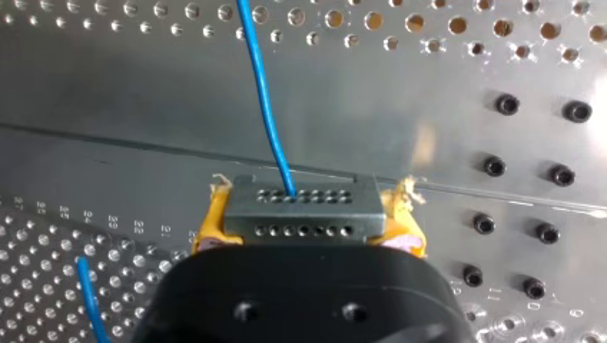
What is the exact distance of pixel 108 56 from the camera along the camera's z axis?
0.854 ft

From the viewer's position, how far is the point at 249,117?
245 mm

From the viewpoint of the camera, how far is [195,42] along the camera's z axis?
0.243m

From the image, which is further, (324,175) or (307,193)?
(324,175)

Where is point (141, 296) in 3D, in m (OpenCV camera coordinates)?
(-0.111, 0.083, 0.297)

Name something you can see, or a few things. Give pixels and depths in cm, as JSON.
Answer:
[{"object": "connector", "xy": [301, 210], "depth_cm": 11.3}]

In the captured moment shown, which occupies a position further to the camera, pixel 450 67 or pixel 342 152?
pixel 342 152

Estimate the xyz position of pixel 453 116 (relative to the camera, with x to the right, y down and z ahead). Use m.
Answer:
(0.076, -0.030, 0.215)

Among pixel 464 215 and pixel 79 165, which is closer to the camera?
pixel 464 215

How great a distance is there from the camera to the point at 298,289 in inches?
3.07

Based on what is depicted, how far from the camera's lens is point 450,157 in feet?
0.721

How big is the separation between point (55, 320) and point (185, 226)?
14.7cm

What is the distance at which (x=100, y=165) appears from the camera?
0.281 metres

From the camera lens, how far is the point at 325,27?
8.72 inches

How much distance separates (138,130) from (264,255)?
20.8 centimetres

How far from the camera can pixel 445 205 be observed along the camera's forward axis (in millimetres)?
226

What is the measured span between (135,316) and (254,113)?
0.566 ft

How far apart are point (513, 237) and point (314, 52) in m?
0.141
